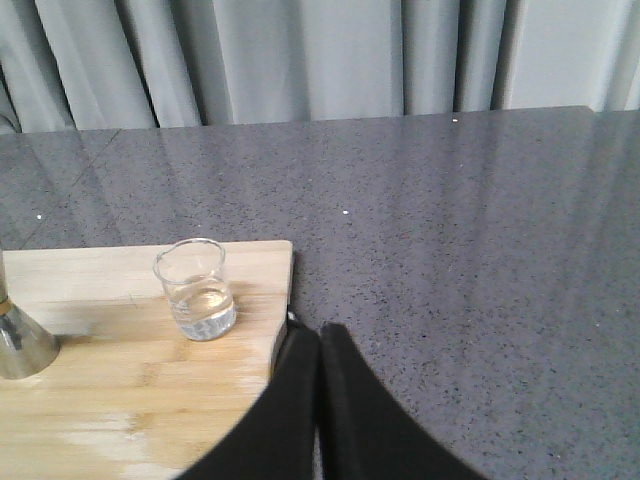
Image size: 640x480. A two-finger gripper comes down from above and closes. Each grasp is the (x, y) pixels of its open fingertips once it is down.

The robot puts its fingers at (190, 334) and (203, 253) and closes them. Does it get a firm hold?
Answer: Yes

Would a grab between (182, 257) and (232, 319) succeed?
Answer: Yes

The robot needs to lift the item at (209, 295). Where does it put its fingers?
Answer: [[147, 305], [245, 276]]

